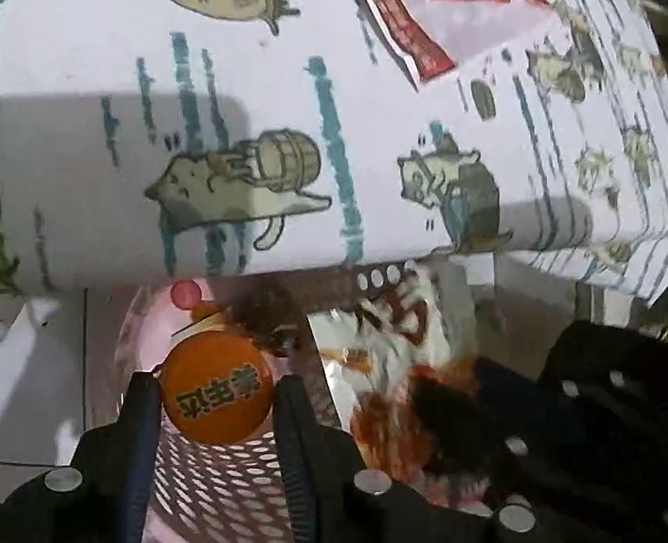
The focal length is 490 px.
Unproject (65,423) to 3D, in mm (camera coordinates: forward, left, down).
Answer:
(392, 243, 146)

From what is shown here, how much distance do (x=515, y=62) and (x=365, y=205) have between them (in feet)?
0.39

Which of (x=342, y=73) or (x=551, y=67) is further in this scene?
(x=551, y=67)

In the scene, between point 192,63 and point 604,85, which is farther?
point 604,85

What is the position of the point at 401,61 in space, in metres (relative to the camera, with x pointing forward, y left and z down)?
(0.171, -0.028, -0.077)

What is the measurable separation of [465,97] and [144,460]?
170 mm

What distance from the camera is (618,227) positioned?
23.4cm

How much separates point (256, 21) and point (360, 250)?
81mm

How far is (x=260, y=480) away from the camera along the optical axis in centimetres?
37.4

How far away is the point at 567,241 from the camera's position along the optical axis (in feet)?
0.70

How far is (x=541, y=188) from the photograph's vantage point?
0.658 ft

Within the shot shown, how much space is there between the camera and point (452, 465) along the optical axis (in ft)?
0.57

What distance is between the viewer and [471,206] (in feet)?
0.58

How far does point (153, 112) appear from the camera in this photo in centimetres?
12.5

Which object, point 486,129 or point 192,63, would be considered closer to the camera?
point 192,63

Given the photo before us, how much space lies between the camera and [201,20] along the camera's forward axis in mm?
135

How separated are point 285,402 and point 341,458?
24mm

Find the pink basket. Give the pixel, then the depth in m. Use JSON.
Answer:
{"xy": [214, 495], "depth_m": 0.326}
